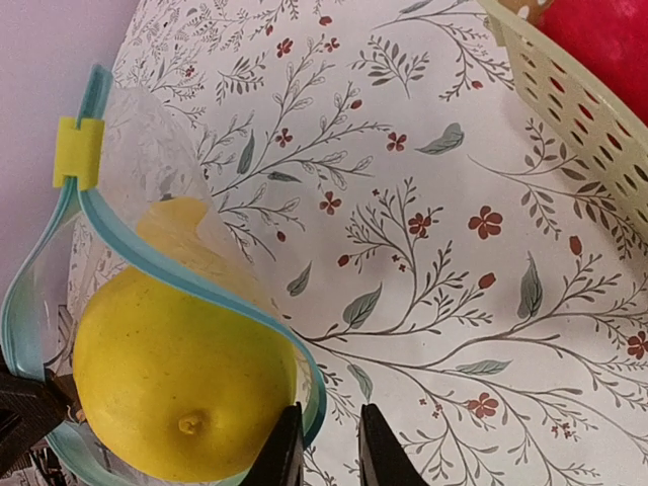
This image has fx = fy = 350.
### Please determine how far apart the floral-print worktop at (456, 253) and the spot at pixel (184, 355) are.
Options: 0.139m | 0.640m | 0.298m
0.139m

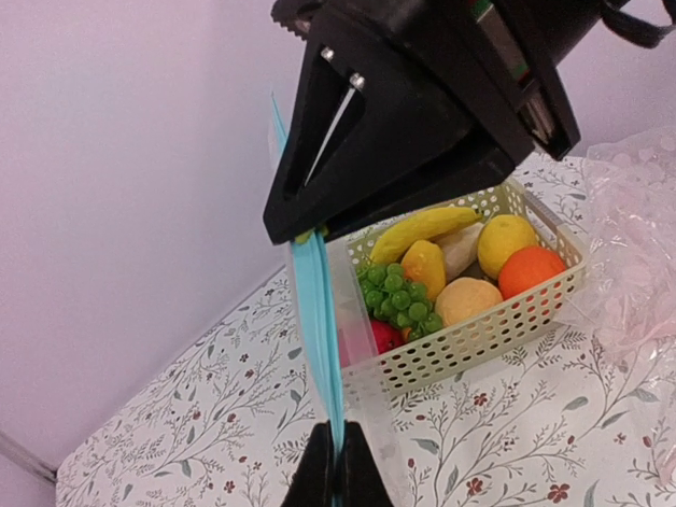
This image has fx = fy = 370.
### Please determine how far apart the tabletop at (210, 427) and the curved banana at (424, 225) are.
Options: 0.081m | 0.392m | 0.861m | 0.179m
0.392m

